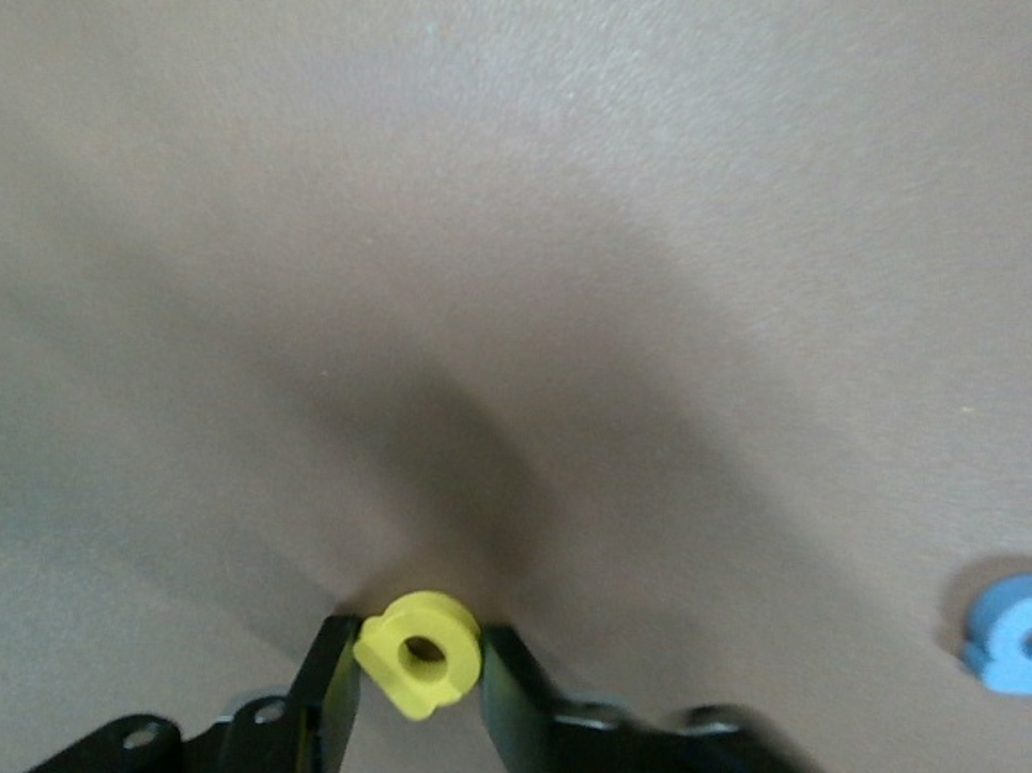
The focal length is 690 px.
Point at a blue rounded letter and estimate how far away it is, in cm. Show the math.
Location: (1006, 632)
Edges: (995, 582), (995, 691)
Size in pixels = 691 − 582 = 109 px
Actual size ≈ 2.2 cm
Depth = focal length × actual size / size in pixels = 690 × 2.2 / 109 = 13.9 cm
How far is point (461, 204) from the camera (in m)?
0.126
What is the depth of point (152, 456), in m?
0.146
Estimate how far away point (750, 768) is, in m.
0.099
